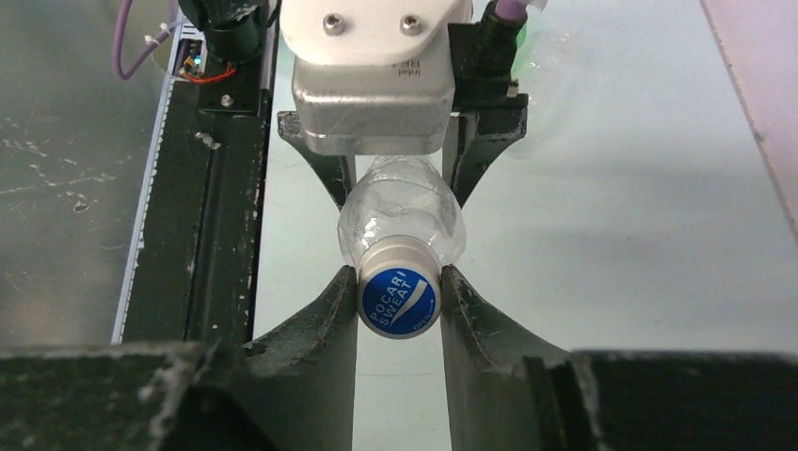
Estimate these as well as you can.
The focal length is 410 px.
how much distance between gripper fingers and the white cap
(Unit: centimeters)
2.1

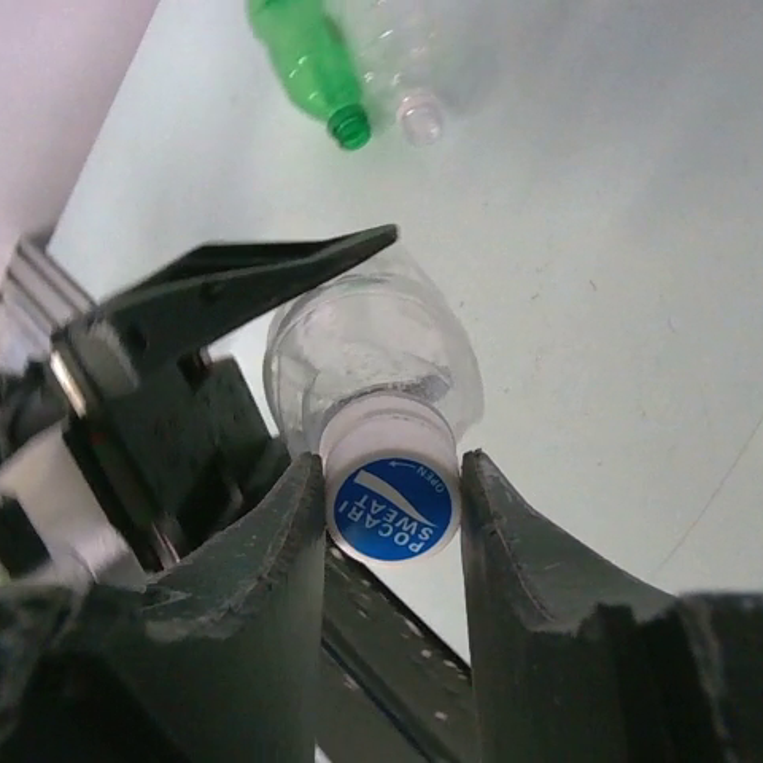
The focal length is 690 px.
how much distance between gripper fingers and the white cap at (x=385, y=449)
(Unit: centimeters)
1.6

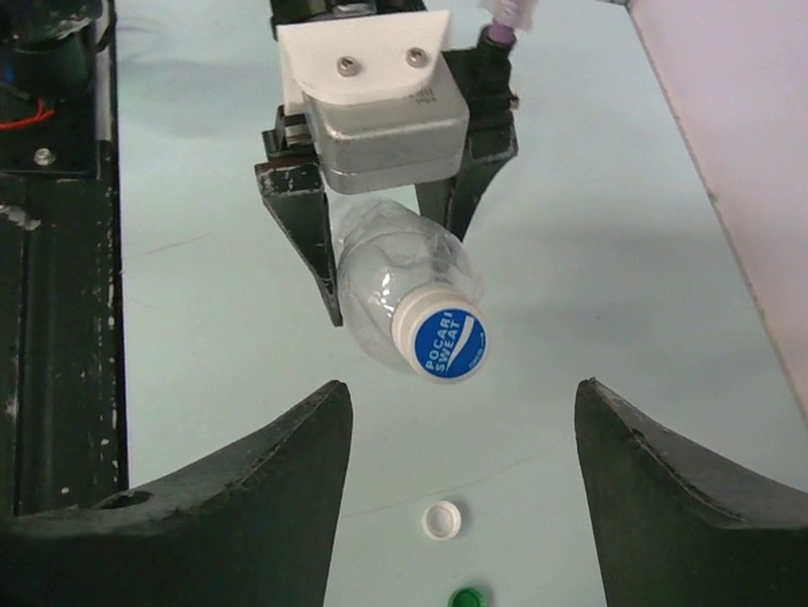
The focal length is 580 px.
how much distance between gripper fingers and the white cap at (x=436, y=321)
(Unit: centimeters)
4.3

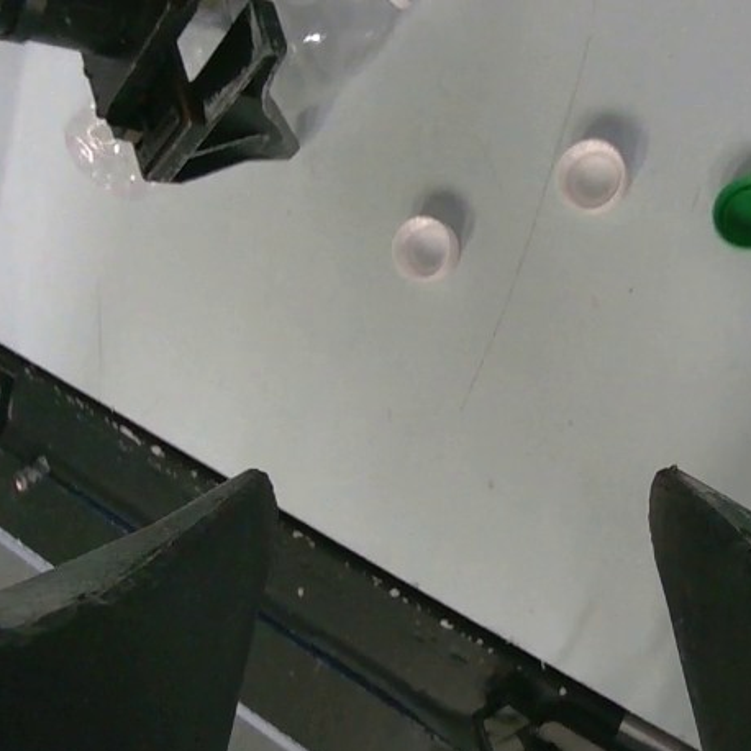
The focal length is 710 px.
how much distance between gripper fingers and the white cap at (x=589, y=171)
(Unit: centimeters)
21.2

